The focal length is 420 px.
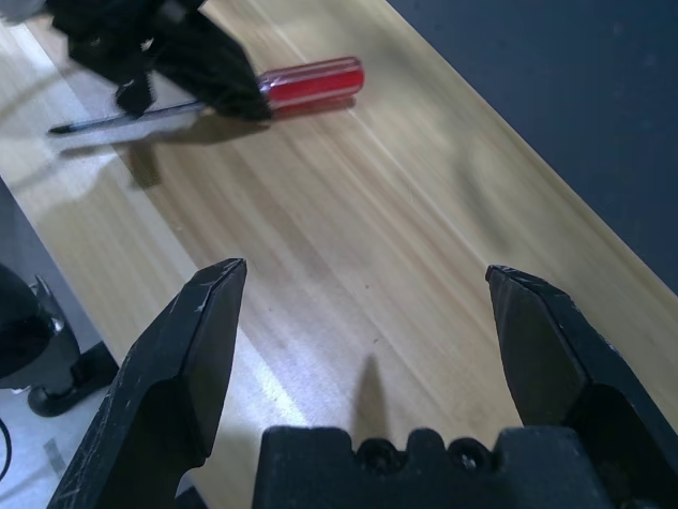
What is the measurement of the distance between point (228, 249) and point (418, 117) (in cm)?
15.7

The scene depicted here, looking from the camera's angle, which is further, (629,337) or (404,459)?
(629,337)

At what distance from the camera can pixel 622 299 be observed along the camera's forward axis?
25.7 centimetres

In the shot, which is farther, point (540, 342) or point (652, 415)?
point (540, 342)

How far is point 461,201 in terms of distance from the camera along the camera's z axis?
10.39 inches

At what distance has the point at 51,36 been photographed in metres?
0.26

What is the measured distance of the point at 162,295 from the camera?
0.677ft

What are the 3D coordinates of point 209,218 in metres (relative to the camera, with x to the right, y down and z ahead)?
(-0.070, -0.020, 0.228)

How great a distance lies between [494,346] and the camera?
0.752 ft

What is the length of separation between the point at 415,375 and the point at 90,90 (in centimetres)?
24.6

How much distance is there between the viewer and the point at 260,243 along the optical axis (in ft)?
0.75

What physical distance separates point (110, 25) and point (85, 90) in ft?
0.24

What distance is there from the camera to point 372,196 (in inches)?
9.99

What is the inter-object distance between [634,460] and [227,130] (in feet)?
0.80

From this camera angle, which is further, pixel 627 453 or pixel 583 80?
pixel 583 80

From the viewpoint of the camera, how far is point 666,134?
0.753 ft

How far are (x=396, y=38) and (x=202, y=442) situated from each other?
0.31 metres

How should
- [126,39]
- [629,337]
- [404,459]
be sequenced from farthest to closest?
1. [629,337]
2. [126,39]
3. [404,459]

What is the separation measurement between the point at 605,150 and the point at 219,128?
23.4 cm

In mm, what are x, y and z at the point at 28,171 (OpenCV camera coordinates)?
(-163, -43, 219)

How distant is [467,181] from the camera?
0.27 m

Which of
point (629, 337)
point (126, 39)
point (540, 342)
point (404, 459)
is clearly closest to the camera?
point (404, 459)

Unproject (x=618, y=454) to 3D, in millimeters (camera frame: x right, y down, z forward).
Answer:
(49, 35, 75)
